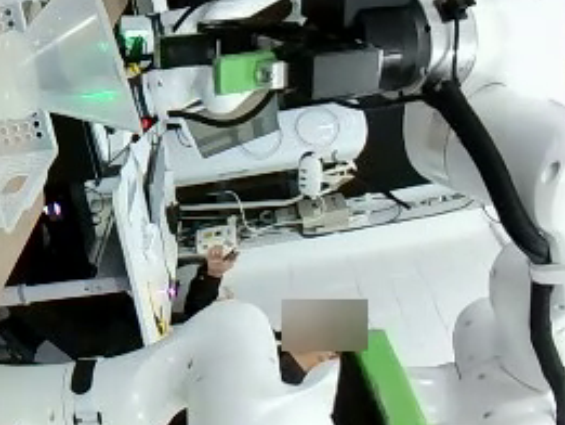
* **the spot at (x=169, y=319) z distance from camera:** 245.5 centimetres
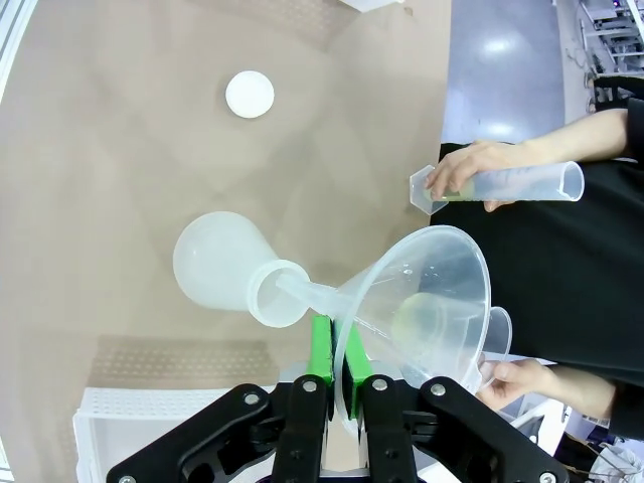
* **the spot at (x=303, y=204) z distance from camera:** 43.5 centimetres
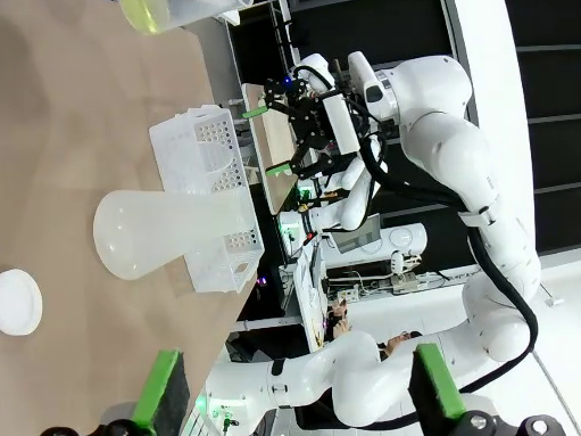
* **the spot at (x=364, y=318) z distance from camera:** 457.0 centimetres
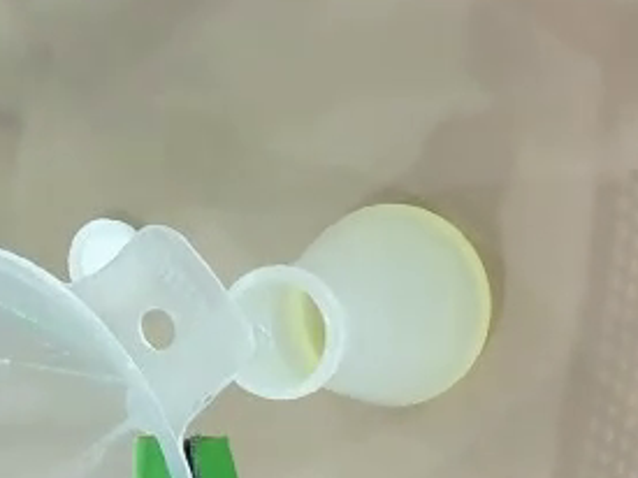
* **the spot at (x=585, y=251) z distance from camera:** 41.4 centimetres
